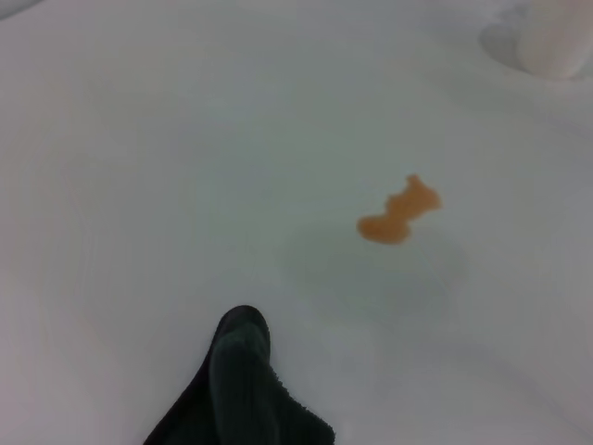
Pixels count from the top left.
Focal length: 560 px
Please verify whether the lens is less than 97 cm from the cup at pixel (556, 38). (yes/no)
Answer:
Yes
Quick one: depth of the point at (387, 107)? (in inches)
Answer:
16.2 in
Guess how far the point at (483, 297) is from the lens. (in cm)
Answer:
31.4 cm
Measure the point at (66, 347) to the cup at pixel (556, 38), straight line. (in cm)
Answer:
39.5 cm
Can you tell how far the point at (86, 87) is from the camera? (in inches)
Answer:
15.5 in
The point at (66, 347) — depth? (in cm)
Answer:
27.2 cm
